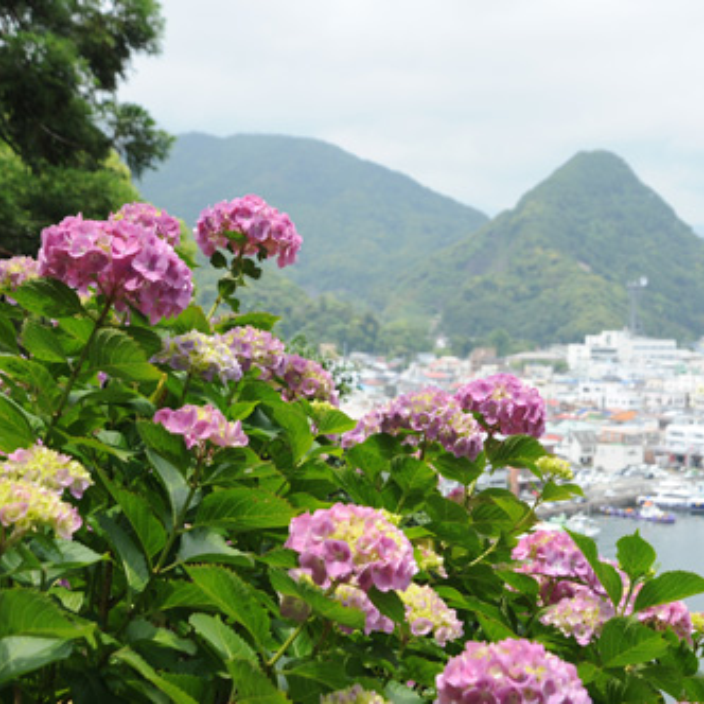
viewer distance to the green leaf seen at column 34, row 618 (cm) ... 124
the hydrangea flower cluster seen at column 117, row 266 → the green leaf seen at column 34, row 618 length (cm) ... 36
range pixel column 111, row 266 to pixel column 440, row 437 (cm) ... 39
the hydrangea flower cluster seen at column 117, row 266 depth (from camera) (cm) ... 131
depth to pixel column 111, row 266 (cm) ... 131
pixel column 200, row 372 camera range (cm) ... 133
